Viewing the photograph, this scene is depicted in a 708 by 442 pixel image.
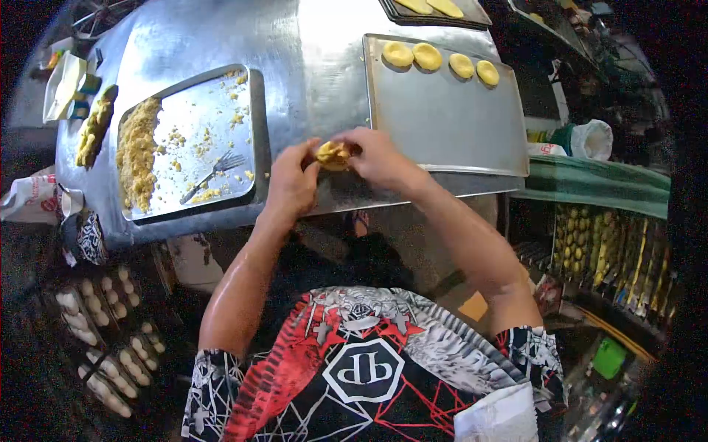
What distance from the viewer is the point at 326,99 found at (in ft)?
1.328

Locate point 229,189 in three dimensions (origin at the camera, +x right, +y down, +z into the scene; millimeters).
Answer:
(-227, -74, 416)

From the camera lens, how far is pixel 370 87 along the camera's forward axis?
1.327 feet

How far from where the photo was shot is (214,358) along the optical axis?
9.41 inches

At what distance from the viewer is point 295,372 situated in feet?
0.663

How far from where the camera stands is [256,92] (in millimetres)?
375

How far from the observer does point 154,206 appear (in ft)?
1.318

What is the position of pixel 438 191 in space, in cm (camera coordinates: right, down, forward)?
(14.6, -5.1, 31.5)

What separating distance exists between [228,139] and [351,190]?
0.900 ft

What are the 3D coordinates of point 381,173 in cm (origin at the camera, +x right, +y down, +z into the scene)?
(5.9, -7.7, 32.2)

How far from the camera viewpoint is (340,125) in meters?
0.414

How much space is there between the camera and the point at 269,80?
38.3 cm

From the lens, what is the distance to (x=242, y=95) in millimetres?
383
